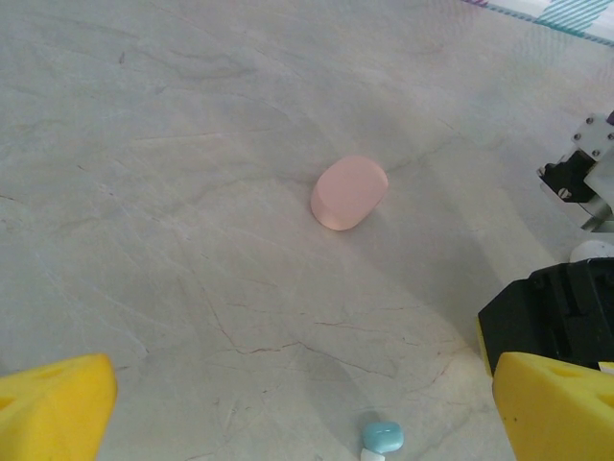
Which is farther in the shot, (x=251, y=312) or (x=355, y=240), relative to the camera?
(x=355, y=240)

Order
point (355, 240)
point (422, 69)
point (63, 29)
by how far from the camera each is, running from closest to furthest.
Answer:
1. point (355, 240)
2. point (63, 29)
3. point (422, 69)

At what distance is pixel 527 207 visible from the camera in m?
0.330

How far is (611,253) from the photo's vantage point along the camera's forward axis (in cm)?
30.0

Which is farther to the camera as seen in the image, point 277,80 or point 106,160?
point 277,80

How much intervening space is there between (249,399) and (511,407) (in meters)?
0.141

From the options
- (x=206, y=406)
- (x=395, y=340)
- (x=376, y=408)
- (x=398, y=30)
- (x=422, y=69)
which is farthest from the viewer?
(x=398, y=30)

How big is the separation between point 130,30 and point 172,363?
273 mm

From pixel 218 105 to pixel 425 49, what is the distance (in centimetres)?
25.9

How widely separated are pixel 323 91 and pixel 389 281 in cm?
18.2

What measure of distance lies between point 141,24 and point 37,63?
9.1 centimetres

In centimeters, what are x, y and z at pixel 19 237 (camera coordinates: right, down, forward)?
(-15.6, 0.3, 20.7)

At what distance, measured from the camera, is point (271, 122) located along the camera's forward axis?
0.300m

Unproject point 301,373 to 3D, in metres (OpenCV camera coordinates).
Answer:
(0.000, 0.079, 0.211)

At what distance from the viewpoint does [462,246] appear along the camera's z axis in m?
0.288

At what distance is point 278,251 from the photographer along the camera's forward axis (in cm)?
24.5

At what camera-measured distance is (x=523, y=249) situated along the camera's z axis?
304 millimetres

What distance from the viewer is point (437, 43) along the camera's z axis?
43.2 centimetres

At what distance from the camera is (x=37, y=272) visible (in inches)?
7.90

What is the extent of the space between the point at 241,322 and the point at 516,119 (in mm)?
360

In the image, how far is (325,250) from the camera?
0.254 meters

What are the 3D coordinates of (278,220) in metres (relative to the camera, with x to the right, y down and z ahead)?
(-0.015, -0.008, 0.256)
